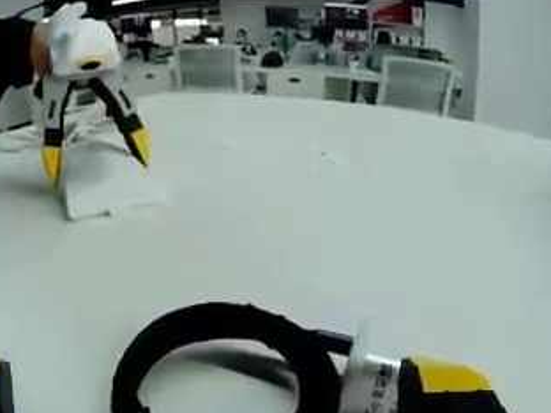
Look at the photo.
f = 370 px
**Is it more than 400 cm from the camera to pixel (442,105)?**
no

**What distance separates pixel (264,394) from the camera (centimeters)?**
16.0 cm

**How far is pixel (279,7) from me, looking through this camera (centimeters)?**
517.5 cm

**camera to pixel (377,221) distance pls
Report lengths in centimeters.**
33.7 cm

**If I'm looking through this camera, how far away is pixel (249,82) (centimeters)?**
280.2 cm

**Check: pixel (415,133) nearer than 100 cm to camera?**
yes

